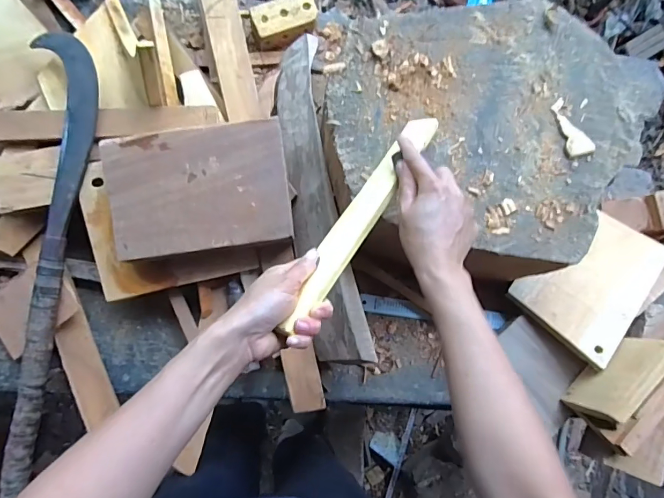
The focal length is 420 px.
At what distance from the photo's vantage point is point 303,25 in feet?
2.395

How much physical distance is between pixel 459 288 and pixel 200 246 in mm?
344

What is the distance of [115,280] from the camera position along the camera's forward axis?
59.8 cm

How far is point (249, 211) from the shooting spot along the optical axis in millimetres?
571

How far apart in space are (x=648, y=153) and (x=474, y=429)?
5.301ft

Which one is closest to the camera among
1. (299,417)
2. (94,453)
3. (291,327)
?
(94,453)

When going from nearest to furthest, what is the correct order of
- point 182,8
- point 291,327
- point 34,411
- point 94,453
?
point 94,453, point 291,327, point 34,411, point 182,8

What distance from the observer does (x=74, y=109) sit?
59.8 centimetres

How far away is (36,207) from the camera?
0.599 m

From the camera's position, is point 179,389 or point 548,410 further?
point 548,410

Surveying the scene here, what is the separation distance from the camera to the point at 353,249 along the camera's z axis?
43.5cm

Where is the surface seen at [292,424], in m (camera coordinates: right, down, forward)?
(-0.115, 0.527, 1.221)

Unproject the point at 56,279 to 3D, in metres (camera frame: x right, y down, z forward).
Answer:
(-0.375, 0.045, 0.590)

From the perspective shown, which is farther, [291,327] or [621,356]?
[621,356]

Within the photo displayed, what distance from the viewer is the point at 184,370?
1.080 feet

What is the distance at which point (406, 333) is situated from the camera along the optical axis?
0.698 metres

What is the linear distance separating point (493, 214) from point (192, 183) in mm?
393

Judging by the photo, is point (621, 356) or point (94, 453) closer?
point (94, 453)

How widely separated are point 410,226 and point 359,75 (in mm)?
243

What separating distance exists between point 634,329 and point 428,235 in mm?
532

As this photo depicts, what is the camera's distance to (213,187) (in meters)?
0.572

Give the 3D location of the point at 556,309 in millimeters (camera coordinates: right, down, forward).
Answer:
(367, 101, 667)

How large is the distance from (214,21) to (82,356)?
51.9cm
